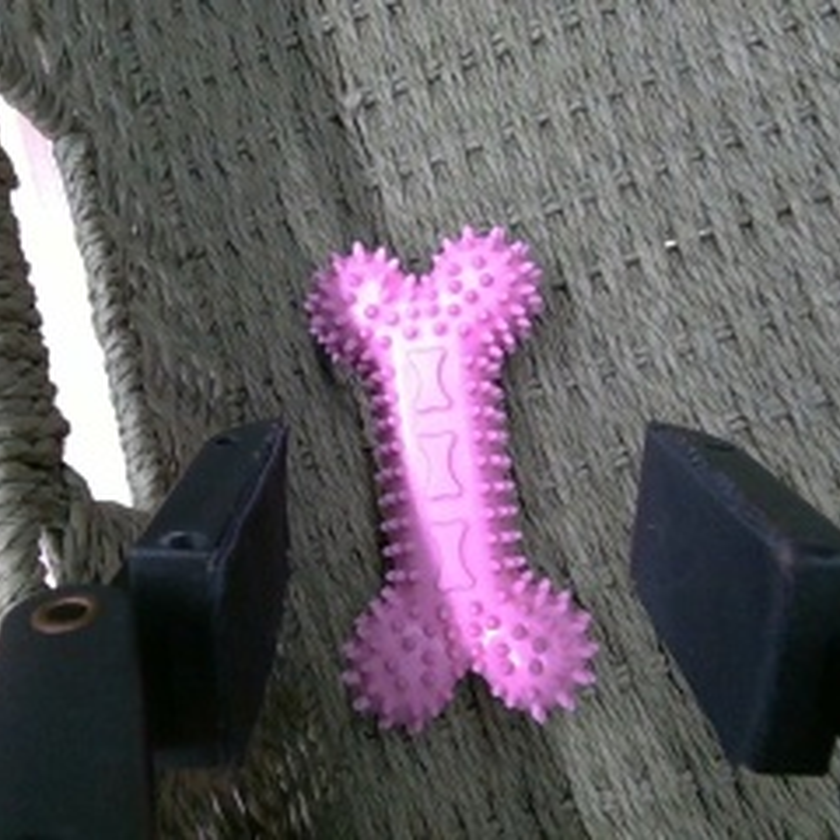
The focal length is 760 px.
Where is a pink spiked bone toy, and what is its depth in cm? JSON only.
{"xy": [463, 617], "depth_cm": 17.0}
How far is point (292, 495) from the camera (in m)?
0.207
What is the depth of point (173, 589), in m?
0.070
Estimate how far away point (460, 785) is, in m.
0.189
